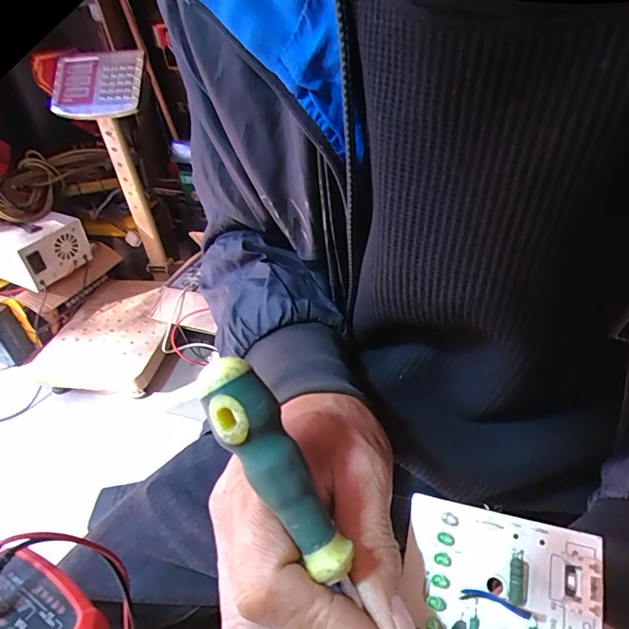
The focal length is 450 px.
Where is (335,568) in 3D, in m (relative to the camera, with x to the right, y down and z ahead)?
(0.007, 0.086, 0.152)

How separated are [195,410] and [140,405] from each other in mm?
142

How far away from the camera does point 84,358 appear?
115.2cm

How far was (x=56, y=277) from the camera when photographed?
4.109ft

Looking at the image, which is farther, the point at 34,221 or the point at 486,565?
the point at 34,221

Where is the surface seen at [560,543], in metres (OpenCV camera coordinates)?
(0.095, 0.089, 0.174)

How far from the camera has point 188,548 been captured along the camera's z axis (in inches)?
17.38

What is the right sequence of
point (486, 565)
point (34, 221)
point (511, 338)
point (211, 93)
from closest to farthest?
point (486, 565) < point (511, 338) < point (211, 93) < point (34, 221)

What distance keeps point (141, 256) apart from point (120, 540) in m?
1.256

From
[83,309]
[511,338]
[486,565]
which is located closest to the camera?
[486,565]

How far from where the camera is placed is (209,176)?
1.111 ft

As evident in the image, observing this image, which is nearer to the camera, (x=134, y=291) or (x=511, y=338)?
(x=511, y=338)

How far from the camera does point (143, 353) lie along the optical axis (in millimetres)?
1164

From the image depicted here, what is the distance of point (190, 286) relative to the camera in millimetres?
1178

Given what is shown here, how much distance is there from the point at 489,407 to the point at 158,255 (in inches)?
52.04

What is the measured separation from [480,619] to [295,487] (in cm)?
9.4

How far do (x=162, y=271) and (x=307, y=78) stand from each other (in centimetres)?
132.0

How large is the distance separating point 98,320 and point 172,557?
97.9cm

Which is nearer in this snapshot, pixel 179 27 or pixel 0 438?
pixel 179 27

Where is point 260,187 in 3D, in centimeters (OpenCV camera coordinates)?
(-3.4, -7.9, 28.1)

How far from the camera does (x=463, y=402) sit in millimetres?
270

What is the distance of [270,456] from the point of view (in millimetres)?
153

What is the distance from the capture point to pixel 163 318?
1112 mm
